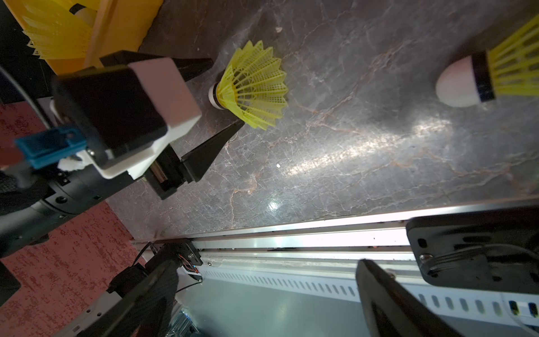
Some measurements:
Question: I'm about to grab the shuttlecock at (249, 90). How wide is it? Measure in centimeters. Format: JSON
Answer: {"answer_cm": 6.3}

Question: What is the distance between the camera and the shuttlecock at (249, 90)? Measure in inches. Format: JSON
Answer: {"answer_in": 7.5}

